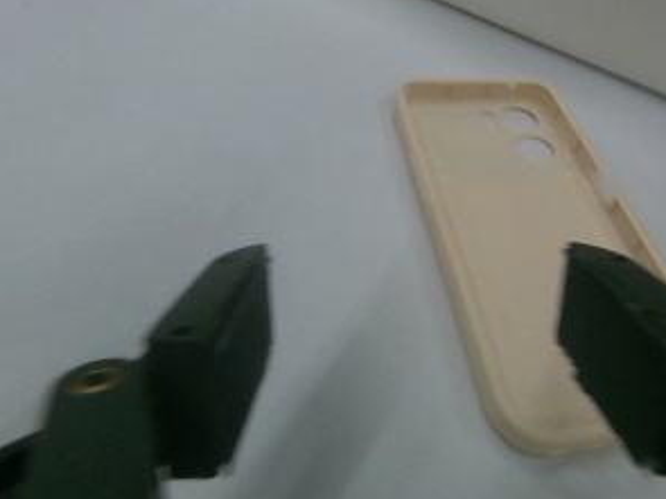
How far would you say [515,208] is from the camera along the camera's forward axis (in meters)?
0.193

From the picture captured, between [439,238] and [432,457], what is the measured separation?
0.078 m

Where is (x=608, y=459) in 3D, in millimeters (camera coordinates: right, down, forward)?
(81, 62, 138)

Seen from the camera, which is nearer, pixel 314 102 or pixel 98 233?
pixel 98 233

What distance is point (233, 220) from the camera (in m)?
0.184

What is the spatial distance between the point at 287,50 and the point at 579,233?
0.168 m

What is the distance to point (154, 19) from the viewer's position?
263 mm

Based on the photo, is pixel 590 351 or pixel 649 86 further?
pixel 649 86

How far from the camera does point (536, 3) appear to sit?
0.839 feet

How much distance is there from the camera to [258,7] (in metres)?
0.279

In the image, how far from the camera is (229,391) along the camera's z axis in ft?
0.246

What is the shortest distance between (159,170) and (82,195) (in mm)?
28

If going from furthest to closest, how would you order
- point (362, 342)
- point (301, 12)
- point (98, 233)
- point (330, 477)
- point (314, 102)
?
point (301, 12), point (314, 102), point (98, 233), point (362, 342), point (330, 477)

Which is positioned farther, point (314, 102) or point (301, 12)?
point (301, 12)

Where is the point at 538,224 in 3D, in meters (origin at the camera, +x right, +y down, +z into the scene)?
(0.082, -0.010, 0.189)

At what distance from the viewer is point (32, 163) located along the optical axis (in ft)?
0.640

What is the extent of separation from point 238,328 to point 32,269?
120 millimetres

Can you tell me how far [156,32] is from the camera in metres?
0.255

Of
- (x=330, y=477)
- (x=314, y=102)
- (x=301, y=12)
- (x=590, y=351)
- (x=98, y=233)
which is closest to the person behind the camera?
(x=590, y=351)

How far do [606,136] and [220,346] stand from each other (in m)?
0.227

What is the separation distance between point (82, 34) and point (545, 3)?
238mm

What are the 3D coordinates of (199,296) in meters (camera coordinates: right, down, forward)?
(-0.022, 0.008, 0.082)

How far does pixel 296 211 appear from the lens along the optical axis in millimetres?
188
